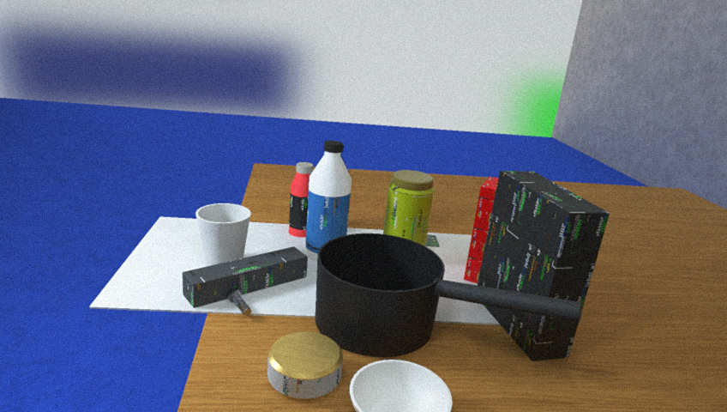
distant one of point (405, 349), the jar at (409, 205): The jar at (409, 205).
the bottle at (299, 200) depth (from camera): 0.92 metres.
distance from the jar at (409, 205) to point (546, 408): 0.37 metres.
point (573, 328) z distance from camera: 0.66 metres.
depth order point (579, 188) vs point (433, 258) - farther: Point (579, 188).
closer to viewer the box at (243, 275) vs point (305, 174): The box at (243, 275).
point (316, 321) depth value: 0.69 metres.
